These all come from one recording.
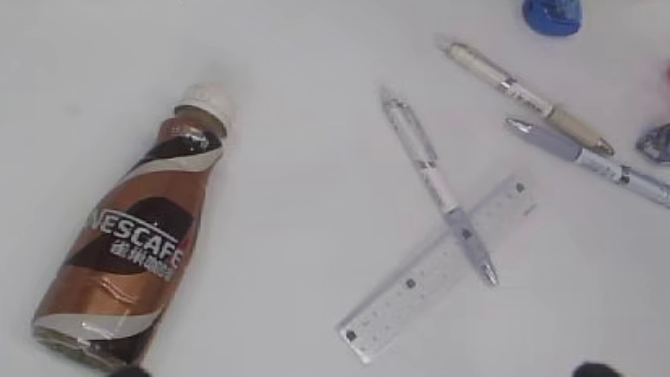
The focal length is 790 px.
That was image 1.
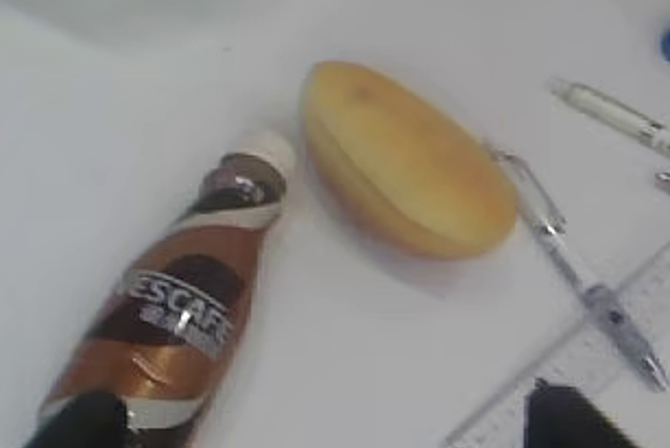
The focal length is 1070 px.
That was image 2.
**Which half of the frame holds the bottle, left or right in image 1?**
left

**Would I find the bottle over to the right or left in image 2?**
left

